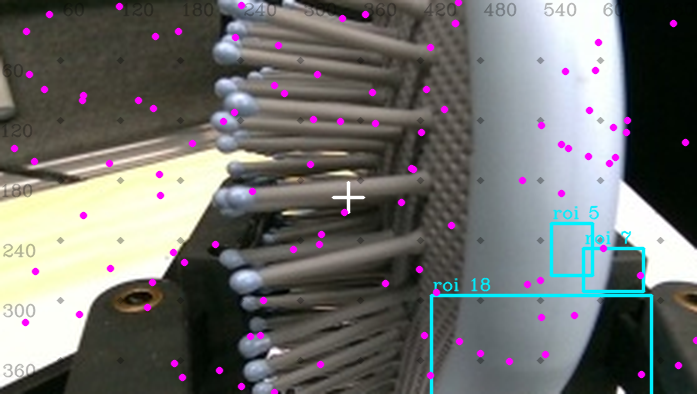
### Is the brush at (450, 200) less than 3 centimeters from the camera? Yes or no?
no

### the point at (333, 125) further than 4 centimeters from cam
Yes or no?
yes

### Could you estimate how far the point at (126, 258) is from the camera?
35.1 centimeters

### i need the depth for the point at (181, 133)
129.4 centimeters

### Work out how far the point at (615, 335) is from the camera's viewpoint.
8.3 centimeters

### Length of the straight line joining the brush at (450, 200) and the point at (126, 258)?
32.7 centimeters

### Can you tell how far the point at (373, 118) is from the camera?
7.2 centimeters

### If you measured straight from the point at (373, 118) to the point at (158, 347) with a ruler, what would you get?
4.0 centimeters

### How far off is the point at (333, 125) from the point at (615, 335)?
5.4 centimeters

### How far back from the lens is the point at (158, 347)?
6.5 centimeters

